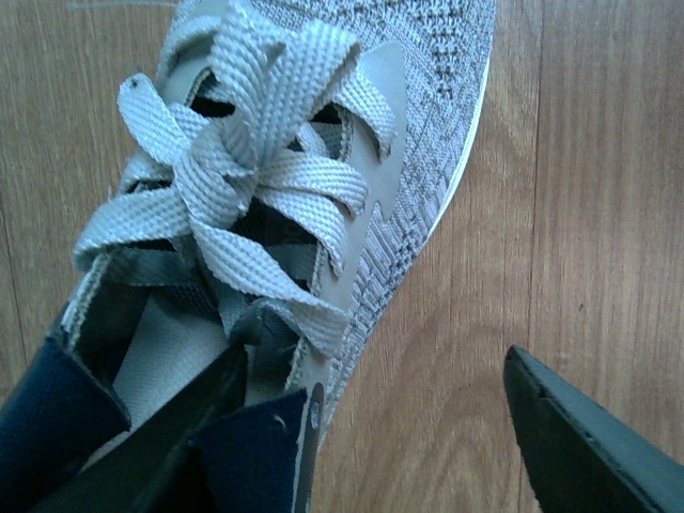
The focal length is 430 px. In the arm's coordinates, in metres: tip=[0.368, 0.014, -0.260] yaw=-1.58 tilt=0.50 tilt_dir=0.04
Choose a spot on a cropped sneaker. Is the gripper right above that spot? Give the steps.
Cropped sneaker: at (207, 385)
Going straight down, the gripper lands at: (373, 347)
Gap right in the picture ≈ -0.033 m
Gap up in the picture ≈ -0.001 m
Picture right, in the arm's axes = (cos(yaw), sin(yaw)) = (cos(-1.58), sin(-1.58)) = (-0.009, -1.000)
Picture up, in the arm's axes = (-sin(yaw), cos(yaw)) = (1.000, -0.009)
Move = gap right × picture right + gap up × picture up = -0.033 × (-0.009, -1.000) + (-0.001) × (1.000, -0.009) = (-0.001, 0.033) m
New position = tip + move = (0.368, 0.014) + (-0.001, 0.033) = (0.367, 0.047) m
Length of the move = √((-0.001)² + 0.033²) = 0.033 m
Lined up (within 0.02 m)? 0.033 ≥ 0.02, so no
